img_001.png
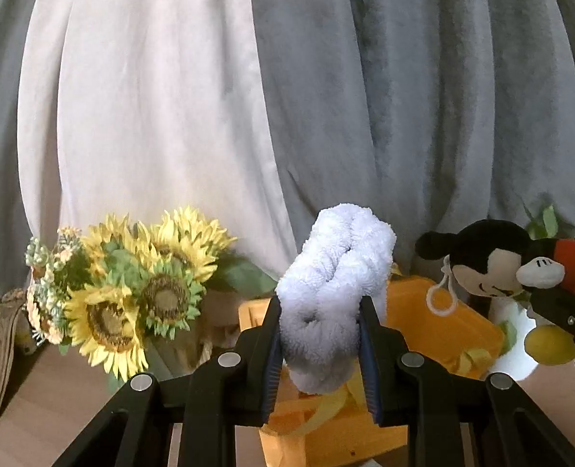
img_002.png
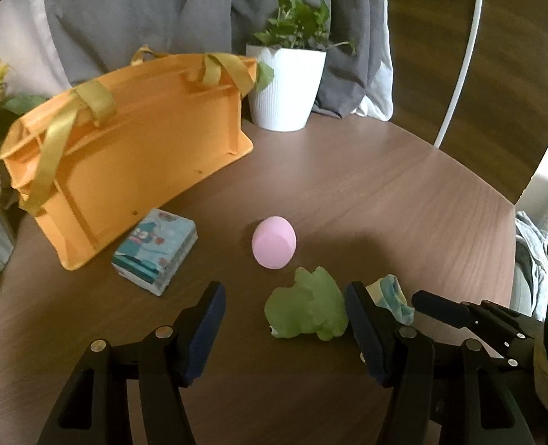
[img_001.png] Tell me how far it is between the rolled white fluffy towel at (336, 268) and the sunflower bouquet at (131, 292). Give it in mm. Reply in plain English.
Estimated: 171 millimetres.
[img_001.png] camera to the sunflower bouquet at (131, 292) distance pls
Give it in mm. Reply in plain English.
I'd say 209 millimetres.
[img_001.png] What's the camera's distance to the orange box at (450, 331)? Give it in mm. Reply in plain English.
That's 347 millimetres.
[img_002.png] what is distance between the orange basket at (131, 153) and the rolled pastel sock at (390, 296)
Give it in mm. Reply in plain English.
Somewhere around 246 millimetres.
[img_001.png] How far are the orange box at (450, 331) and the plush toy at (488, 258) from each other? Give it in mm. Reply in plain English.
My estimate is 244 millimetres.
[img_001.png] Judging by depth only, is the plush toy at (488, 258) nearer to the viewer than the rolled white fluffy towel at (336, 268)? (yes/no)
No
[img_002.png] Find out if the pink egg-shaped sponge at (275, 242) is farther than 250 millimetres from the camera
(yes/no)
No
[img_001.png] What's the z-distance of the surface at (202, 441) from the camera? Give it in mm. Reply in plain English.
I'd estimate 49 millimetres.
